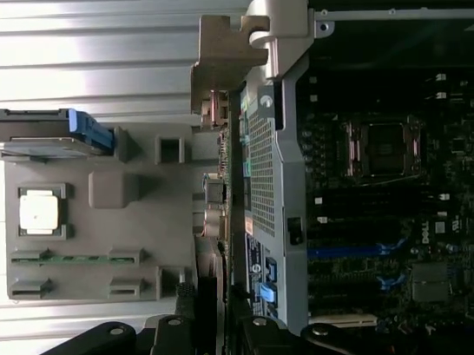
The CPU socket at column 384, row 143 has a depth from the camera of 39 centimetres.
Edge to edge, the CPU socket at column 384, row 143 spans 8 centimetres.
